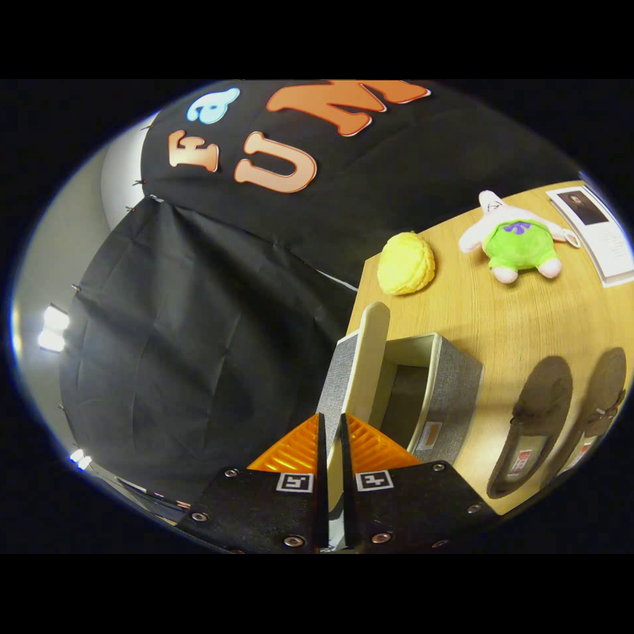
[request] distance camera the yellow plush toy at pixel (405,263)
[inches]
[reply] about 17.4 inches
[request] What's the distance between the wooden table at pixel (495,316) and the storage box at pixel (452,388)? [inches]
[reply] about 7.9 inches
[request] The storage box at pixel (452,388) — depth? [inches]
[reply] about 8.2 inches
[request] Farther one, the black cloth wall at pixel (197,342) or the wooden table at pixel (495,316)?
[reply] the black cloth wall
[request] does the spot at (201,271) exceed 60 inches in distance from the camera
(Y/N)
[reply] N
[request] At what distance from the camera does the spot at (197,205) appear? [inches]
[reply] about 34.5 inches
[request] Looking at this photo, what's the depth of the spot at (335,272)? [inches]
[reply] about 44.6 inches
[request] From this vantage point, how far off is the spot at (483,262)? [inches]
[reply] about 13.6 inches
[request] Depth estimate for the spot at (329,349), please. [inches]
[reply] about 41.1 inches
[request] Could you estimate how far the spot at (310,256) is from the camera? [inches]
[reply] about 42.2 inches
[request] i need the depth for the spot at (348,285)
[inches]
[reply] about 45.5 inches
